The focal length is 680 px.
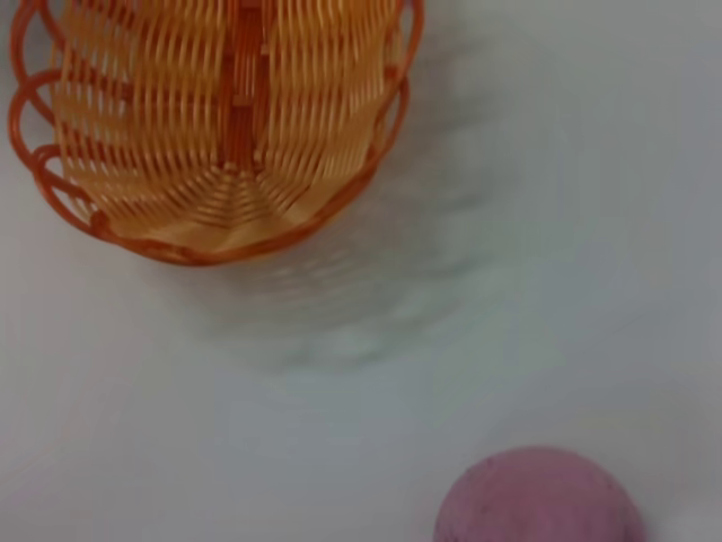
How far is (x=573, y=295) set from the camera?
8.88 inches

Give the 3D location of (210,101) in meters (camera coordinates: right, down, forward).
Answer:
(-0.057, -0.062, 0.248)

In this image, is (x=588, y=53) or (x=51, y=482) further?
(x=588, y=53)

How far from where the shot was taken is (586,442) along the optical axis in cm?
20.9

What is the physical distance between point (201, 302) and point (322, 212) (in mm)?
60

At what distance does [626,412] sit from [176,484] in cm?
13.9

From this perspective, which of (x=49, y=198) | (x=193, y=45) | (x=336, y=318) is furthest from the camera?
(x=193, y=45)

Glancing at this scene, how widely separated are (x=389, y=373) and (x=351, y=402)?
0.01m

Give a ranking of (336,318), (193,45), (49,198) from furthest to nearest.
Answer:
(193,45) > (336,318) > (49,198)

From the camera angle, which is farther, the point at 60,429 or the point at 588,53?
the point at 588,53

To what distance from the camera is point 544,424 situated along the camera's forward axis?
0.21 meters

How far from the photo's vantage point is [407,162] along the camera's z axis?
0.24 metres

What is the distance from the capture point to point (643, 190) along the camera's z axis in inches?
9.37

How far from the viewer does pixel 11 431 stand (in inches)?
8.51

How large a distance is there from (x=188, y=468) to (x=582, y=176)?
16.3 cm

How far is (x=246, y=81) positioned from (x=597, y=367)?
0.519 ft

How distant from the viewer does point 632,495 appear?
204 mm

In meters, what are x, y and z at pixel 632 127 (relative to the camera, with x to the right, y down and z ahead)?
(0.094, -0.052, 0.247)

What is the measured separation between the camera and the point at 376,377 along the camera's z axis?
218 millimetres

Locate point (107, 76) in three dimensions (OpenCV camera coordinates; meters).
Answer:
(-0.089, -0.067, 0.236)

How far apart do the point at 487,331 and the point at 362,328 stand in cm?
4.1

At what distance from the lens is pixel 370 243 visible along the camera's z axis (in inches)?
9.24

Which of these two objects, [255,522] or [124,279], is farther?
[124,279]
